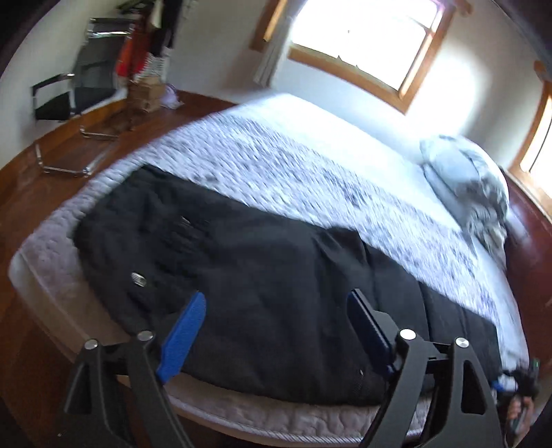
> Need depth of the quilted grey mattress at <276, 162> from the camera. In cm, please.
52.6 centimetres
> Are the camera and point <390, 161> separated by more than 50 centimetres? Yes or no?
yes
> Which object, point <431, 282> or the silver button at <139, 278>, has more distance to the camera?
point <431, 282>
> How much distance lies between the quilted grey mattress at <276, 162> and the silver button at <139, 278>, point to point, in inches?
17.2 inches
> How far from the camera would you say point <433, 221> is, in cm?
73.6 centimetres
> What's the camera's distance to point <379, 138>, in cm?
185.2 centimetres
